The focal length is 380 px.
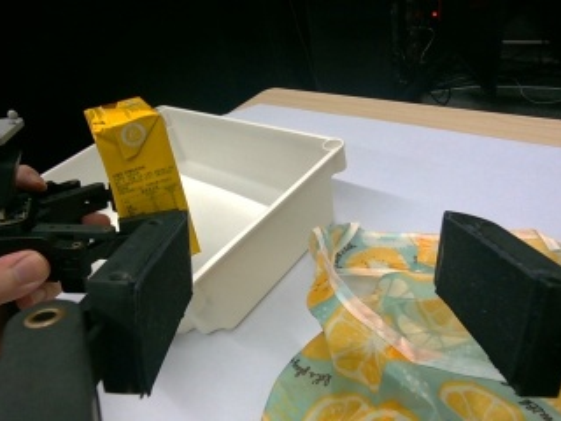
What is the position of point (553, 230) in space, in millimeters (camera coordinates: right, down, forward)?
(218, 16, 303)

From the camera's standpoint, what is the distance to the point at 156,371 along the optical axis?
0.07 metres

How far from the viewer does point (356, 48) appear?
154.3 centimetres

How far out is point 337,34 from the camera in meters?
1.52

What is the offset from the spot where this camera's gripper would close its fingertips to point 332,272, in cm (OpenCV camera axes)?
(1.9, 2.7, 9.3)

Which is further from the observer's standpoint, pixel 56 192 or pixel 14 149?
pixel 56 192

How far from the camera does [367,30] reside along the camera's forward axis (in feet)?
4.90

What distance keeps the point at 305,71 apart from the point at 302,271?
147.4 centimetres

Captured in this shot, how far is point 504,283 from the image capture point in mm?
74

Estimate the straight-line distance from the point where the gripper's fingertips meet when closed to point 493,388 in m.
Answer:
0.11

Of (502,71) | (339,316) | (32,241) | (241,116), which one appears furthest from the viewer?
(502,71)

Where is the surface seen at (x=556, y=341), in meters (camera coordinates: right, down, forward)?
(0.049, 0.023, 0.067)

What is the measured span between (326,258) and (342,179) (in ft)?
0.68

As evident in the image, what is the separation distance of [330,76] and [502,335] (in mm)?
1685

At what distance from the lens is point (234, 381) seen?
0.883 feet

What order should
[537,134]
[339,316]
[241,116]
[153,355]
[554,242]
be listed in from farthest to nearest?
[241,116] → [537,134] → [554,242] → [339,316] → [153,355]

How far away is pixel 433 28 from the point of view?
6.064 ft

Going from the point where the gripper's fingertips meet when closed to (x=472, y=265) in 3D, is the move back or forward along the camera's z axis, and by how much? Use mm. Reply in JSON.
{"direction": "back", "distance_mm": 29}

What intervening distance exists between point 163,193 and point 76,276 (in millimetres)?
72

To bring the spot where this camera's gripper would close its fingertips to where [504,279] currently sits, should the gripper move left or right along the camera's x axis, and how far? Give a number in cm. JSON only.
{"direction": "right", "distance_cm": 3.5}

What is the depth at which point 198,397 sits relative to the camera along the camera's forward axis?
26.5cm

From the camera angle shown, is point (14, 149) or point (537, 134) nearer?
point (14, 149)

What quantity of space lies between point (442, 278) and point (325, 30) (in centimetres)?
162.0

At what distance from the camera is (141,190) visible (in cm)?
24.0

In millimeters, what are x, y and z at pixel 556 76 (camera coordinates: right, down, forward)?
(1229, -598, 1684)

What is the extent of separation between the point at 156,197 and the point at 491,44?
64.52 inches

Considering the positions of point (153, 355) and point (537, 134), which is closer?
point (153, 355)
